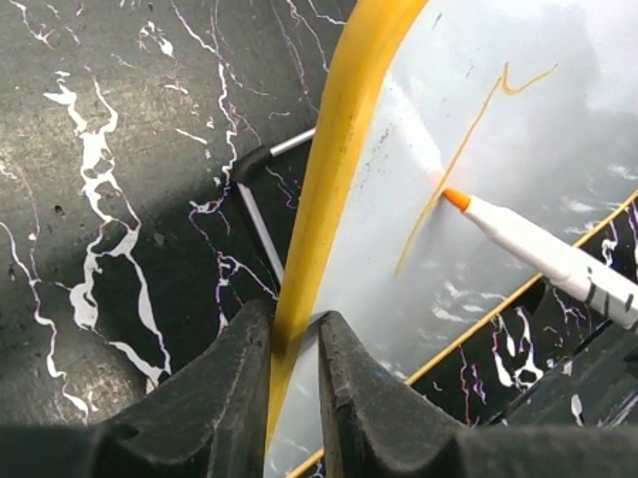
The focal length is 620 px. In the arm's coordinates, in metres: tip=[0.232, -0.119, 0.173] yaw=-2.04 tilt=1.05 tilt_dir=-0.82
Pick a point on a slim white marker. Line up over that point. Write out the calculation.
Slim white marker: at (577, 274)
Going straight down, the gripper lands at: (120, 299)
Error right in the picture ~ 0.051 m
Error up in the picture ~ 0.009 m
Picture right, in the arm's axes = (cos(yaw), sin(yaw)) = (cos(-2.04), sin(-2.04)) = (-0.452, -0.892)
Picture up, in the arm's axes = (-sin(yaw), cos(yaw)) = (0.892, -0.452)
Move = error right * picture right + error up * picture up = 0.051 * (-0.452, -0.892) + 0.009 * (0.892, -0.452) = (-0.015, -0.050) m
New position = tip + move = (0.232, -0.119) + (-0.015, -0.050) = (0.217, -0.169) m
Length of the move = sqrt((-0.015)**2 + (-0.050)**2) = 0.052 m
Lined up to begin with (within 0.02 m)? 0.052 >= 0.02, so no
